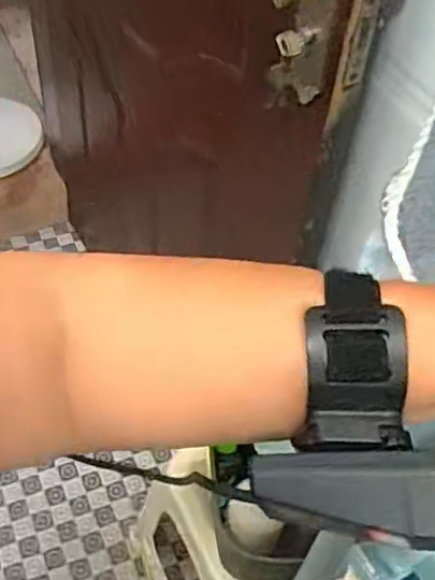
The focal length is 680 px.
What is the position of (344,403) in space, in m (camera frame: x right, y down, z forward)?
(0.047, 0.043, 0.267)

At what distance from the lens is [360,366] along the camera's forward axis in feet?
0.837

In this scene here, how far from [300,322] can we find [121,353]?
2.71 inches

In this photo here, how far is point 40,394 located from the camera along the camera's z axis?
0.245m

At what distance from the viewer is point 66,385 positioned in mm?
249

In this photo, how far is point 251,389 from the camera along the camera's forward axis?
26.2 centimetres

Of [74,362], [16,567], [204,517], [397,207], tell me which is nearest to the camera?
[74,362]

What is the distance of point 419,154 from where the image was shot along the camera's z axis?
47.2 cm

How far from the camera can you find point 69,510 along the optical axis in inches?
17.90

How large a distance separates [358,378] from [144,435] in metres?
0.086

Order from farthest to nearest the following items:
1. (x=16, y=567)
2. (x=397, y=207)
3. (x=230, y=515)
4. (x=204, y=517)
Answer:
(x=204, y=517) > (x=230, y=515) > (x=397, y=207) > (x=16, y=567)

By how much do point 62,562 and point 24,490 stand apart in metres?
0.056

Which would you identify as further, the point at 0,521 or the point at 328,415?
the point at 0,521

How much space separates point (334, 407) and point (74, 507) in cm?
25.6

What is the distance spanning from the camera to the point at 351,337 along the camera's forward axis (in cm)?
25.7

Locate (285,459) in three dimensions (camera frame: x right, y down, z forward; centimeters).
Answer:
(2.5, 6.4, 26.7)

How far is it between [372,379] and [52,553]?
0.280 metres

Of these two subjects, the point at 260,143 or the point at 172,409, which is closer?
the point at 172,409

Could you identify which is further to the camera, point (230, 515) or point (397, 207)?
point (230, 515)

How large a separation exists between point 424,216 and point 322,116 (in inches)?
10.30

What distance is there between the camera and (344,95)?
0.670m

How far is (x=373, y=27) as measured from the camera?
61.2cm

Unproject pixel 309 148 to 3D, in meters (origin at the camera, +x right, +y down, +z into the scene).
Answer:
(0.096, -0.150, 0.735)
